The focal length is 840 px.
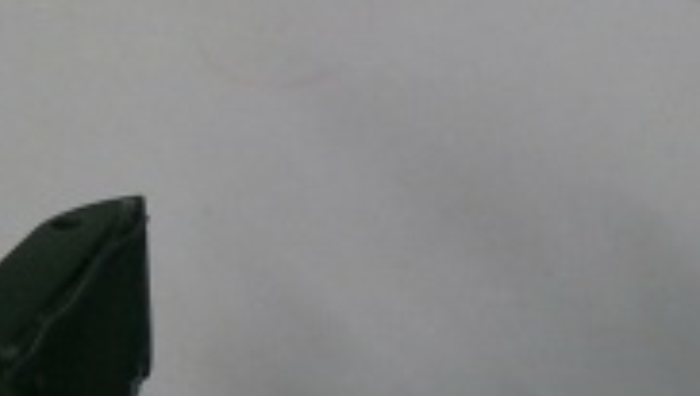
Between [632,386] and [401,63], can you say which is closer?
[632,386]

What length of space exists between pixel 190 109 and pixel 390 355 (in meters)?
0.070

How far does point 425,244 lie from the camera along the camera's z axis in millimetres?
151

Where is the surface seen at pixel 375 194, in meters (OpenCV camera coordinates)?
(0.005, -0.001, 0.158)

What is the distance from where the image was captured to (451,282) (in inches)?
5.75

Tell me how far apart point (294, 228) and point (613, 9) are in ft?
0.276

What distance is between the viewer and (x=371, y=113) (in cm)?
16.9

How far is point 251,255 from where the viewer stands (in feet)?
0.504

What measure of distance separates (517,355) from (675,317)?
0.027 meters

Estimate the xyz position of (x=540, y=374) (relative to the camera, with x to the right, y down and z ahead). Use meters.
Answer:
(0.031, 0.028, 0.135)

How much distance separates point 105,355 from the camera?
0.081m

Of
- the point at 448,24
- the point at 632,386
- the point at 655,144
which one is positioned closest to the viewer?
the point at 632,386

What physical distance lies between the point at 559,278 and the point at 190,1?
10.6cm

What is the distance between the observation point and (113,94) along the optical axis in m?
0.180

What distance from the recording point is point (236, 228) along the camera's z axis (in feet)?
0.516

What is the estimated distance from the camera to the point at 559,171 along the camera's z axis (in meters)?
0.156

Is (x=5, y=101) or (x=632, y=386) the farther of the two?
(x=5, y=101)

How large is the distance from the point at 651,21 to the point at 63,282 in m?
0.141

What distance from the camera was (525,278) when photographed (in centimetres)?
14.5

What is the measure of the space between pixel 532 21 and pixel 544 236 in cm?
5.4

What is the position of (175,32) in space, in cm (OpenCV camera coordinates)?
(-3.9, -3.7, 18.8)

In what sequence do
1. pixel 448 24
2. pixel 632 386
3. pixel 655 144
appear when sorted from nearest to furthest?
pixel 632 386, pixel 655 144, pixel 448 24
